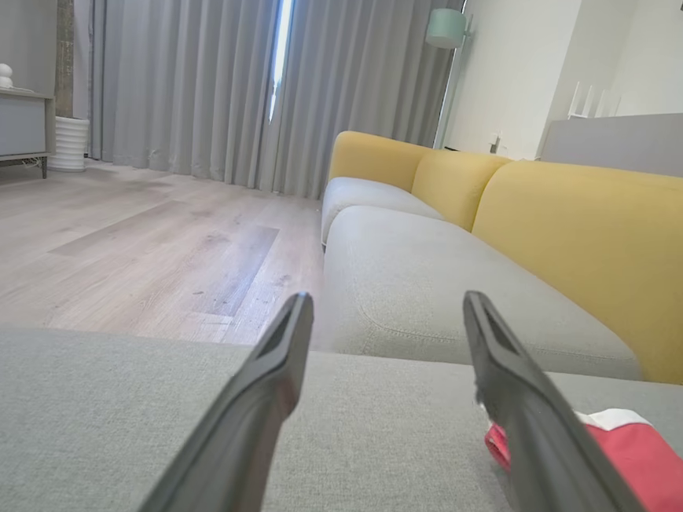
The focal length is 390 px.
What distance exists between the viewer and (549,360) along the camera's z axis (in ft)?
1.973

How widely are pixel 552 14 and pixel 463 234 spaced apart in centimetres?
136.0

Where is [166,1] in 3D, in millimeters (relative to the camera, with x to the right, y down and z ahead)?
(-1358, -1983, 3181)

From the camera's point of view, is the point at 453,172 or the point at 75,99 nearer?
the point at 453,172

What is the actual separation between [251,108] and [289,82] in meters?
0.398

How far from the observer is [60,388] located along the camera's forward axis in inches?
11.99

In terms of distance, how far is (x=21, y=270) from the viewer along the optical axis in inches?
50.72

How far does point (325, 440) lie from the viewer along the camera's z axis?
276mm

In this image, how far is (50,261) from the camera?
139.4 centimetres

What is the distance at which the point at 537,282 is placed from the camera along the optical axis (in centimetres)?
92.1

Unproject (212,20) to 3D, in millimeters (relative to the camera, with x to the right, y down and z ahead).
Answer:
(-1018, -1882, 3233)

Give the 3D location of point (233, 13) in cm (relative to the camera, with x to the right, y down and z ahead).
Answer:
(-85.7, -193.6, 322.5)

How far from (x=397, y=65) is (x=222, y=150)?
1688 mm

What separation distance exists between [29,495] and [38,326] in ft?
3.256

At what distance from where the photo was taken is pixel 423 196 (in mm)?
2412

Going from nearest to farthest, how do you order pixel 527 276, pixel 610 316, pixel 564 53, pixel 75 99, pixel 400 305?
pixel 400 305 < pixel 610 316 < pixel 527 276 < pixel 564 53 < pixel 75 99

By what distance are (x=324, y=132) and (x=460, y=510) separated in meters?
3.512

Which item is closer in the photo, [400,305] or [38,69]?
[400,305]

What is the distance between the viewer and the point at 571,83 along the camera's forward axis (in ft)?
5.502

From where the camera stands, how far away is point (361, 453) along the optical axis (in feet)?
0.881

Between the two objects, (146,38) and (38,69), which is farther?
(146,38)

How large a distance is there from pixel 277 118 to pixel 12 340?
3341 millimetres

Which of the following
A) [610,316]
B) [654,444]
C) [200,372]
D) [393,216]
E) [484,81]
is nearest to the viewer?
[654,444]
